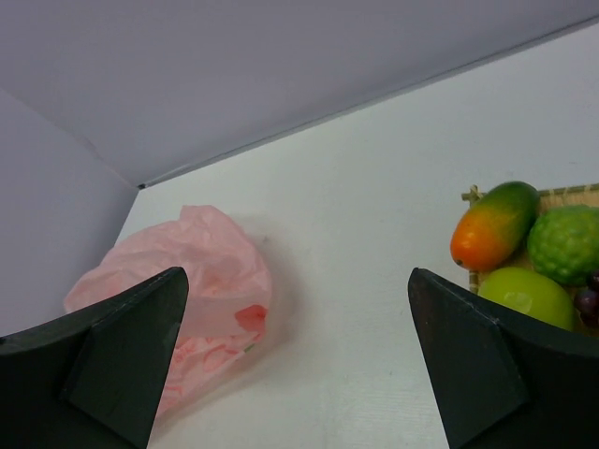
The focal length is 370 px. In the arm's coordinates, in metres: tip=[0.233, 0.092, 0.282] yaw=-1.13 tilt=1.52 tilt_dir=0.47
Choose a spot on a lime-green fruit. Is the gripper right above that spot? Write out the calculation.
Lime-green fruit: at (518, 289)
Spot straight below the gripper: (453, 405)
Error right in the picture ≈ 0.085 m
Error up in the picture ≈ 0.067 m
Picture right, in the arm's axes = (cos(yaw), sin(yaw)) = (cos(-1.13), sin(-1.13)) = (0.427, -0.904)
Picture up, in the arm's axes = (-sin(yaw), cos(yaw)) = (0.904, 0.427)
Move = error right × picture right + error up × picture up = 0.085 × (0.427, -0.904) + 0.067 × (0.904, 0.427) = (0.097, -0.048) m
Target = tip + move = (0.233, 0.092) + (0.097, -0.048) = (0.330, 0.044) m
Distance to move = √(0.097² + (-0.048)²) = 0.108 m
Lined up (within 0.02 m)? 0.108 ≥ 0.02, so no
